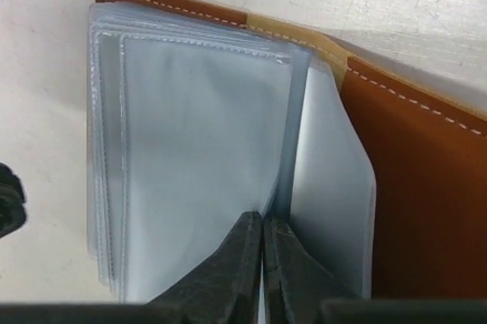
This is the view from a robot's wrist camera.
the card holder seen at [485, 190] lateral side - Right
